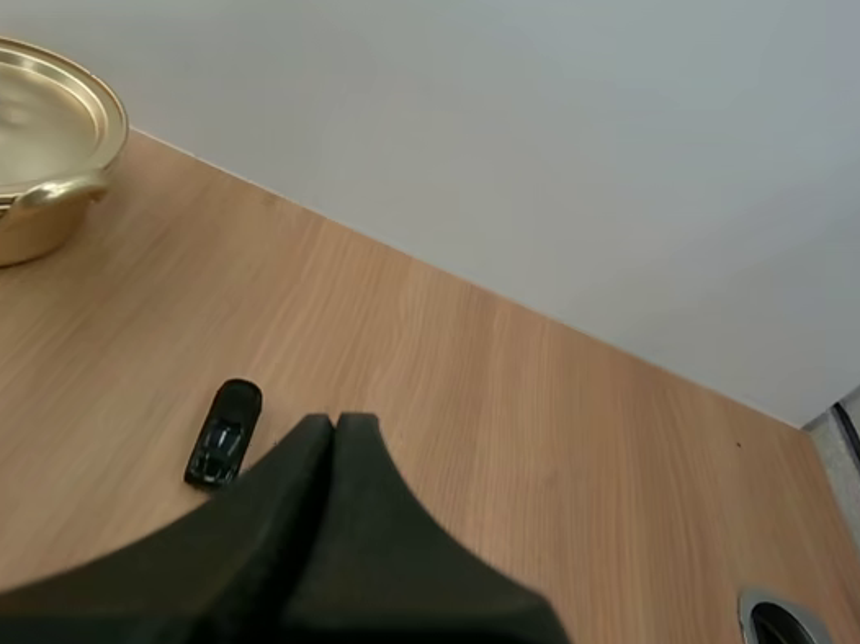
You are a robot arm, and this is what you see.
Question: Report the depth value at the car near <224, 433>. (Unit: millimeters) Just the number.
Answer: 352

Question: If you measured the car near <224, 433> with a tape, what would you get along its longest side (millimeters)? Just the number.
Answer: 65

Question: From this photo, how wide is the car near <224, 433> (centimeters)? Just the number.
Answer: 2.7

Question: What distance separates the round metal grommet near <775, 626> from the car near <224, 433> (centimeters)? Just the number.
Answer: 38.8

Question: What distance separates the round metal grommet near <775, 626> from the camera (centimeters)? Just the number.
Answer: 42.4

